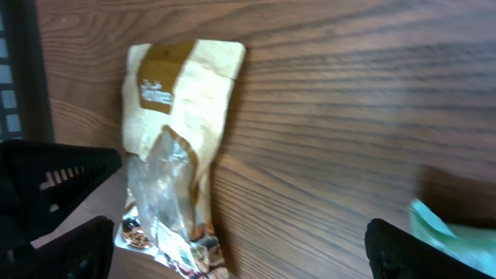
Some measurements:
Robot, how far are your fingertips from the brown Pantree pouch, in centimetres? Tell me briefly. Around 14.8 centimeters to the brown Pantree pouch.
